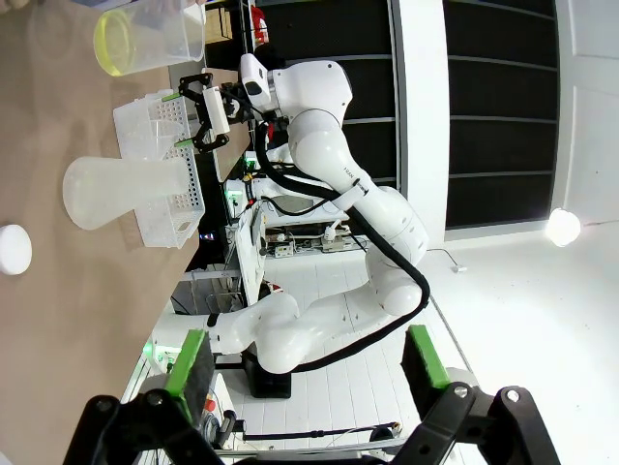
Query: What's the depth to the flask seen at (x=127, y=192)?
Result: 0.40 meters from the camera.
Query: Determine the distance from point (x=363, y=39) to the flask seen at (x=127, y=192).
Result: The distance is about 4.62 meters.
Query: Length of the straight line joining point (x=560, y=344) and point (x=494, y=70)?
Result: Close to 3.72 meters.
